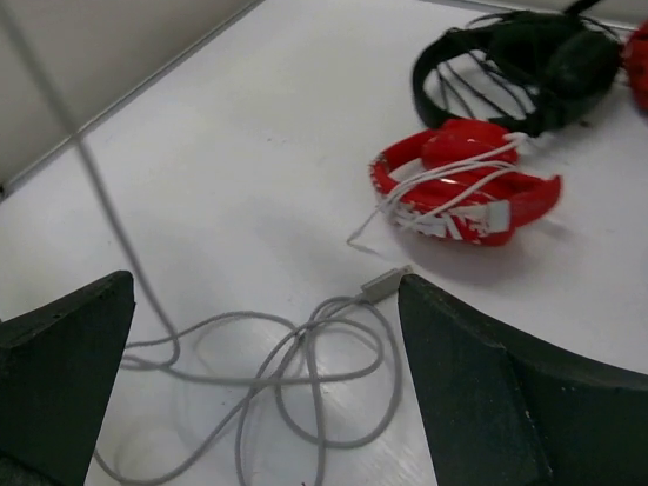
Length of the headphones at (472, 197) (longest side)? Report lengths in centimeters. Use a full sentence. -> The true length of the headphones at (472, 197), not its pixel size, is 15.5cm.
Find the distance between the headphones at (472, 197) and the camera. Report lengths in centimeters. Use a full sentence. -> The distance from the camera to the headphones at (472, 197) is 34.1cm.
